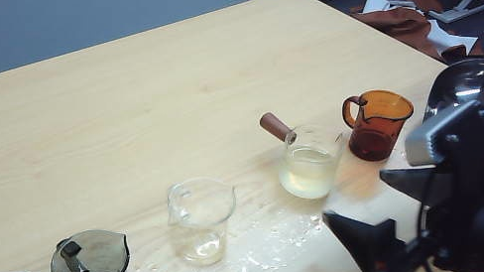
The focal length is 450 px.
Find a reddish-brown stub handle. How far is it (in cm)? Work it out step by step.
Pixel: (271, 123)
Edges: (261, 116), (286, 134)
Span in pixels = sqrt((286 - 261)^2 + (134 - 116)^2) = 31 px
Real span: about 3.7 cm
Distance from the camera = focal length * real span / span in pixels = 450 * 3.7 / 31 = 53.7 cm
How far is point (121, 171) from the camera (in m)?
0.508
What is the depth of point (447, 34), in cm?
218.1
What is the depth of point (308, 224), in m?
0.460
